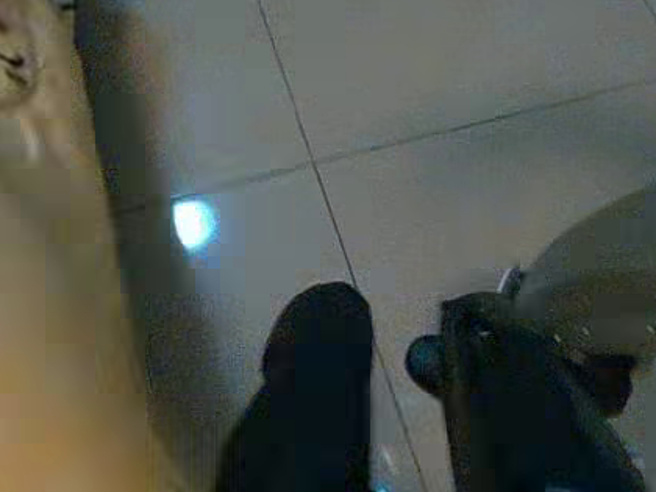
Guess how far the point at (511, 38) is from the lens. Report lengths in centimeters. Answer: 87.5
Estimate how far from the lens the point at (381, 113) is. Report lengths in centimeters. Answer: 81.9
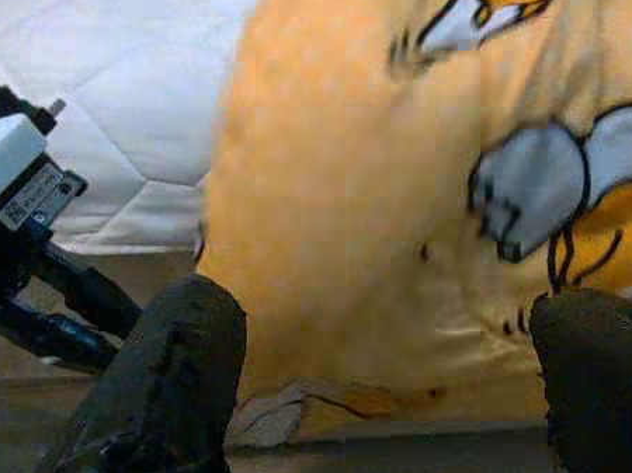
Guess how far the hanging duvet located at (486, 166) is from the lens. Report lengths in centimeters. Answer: 38.3
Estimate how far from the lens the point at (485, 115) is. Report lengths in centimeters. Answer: 36.6
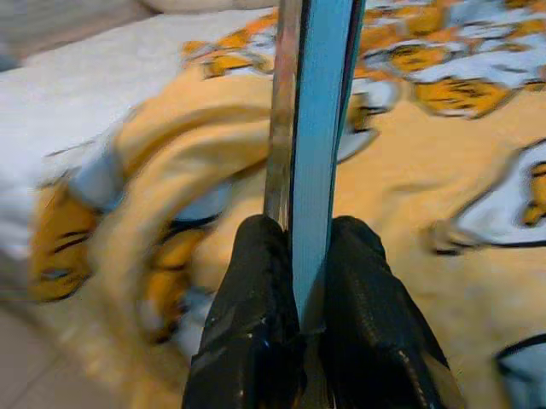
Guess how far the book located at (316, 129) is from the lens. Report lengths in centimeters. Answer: 7.2
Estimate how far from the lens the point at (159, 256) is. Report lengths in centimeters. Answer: 32.9
